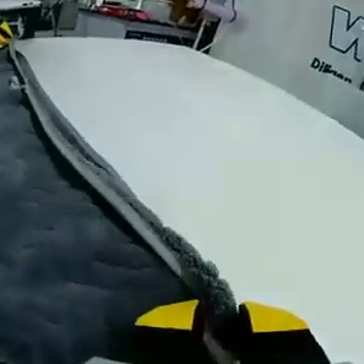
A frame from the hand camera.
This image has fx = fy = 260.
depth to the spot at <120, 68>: 0.55 metres
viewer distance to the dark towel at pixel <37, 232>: 0.15 metres
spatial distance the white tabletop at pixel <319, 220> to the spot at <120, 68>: 0.52 metres
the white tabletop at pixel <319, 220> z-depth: 0.28 metres
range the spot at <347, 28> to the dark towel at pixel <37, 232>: 2.72 metres
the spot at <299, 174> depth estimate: 0.36 metres
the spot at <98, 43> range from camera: 0.75 metres
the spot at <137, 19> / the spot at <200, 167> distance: 2.38 metres
